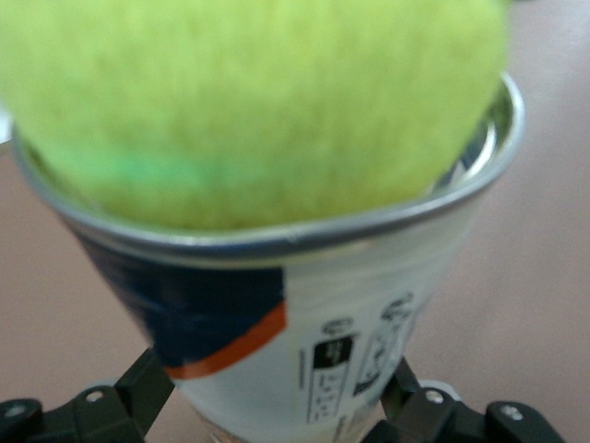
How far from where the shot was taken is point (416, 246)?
3.77 inches

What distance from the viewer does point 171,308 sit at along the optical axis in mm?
84

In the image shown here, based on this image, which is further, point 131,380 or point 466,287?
point 466,287

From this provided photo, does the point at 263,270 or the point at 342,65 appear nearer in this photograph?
the point at 263,270

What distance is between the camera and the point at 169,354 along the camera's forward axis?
0.303 ft

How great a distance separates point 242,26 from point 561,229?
33.5 centimetres

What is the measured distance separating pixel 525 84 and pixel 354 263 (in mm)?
581

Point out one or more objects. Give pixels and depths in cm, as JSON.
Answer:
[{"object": "ball", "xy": [248, 101], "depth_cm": 11.5}]

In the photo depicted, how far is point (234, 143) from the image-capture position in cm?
11.8

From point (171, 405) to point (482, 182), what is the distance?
0.208 meters

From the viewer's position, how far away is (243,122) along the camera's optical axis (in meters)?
0.116

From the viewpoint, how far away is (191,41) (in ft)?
0.374

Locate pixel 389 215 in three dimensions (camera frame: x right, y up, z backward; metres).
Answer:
(0.025, 0.003, -0.098)

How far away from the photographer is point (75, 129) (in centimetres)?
12.3

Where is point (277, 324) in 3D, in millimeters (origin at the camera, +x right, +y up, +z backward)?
(-4, -22, -79)

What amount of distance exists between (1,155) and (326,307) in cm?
45.4

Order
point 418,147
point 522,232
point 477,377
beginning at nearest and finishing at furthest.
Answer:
point 418,147, point 477,377, point 522,232

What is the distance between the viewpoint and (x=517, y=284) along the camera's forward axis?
277mm
